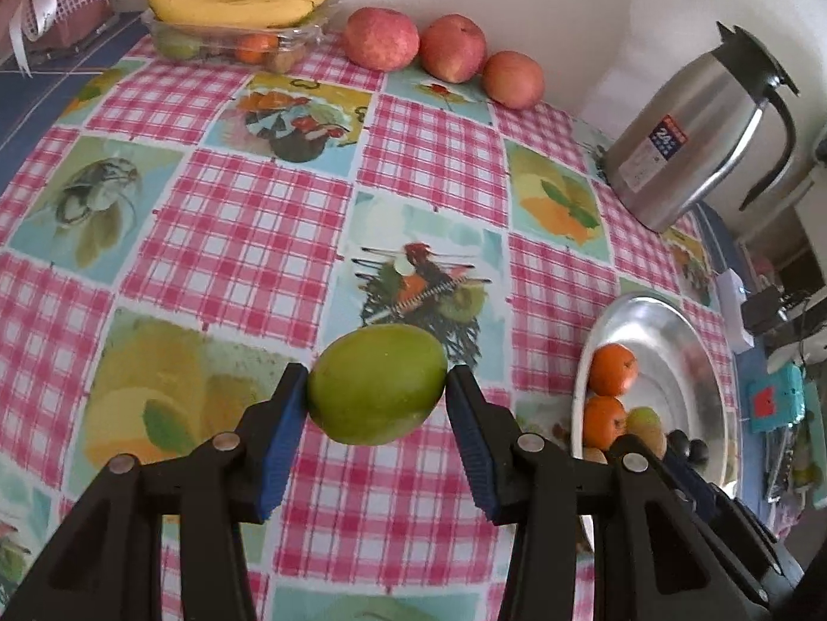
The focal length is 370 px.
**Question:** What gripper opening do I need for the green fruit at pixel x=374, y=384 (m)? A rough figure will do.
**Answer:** 0.04 metres

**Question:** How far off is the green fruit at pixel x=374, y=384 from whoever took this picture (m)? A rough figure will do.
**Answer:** 0.10 metres

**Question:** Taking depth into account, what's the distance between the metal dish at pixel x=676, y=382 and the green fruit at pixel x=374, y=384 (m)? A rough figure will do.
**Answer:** 0.33 metres

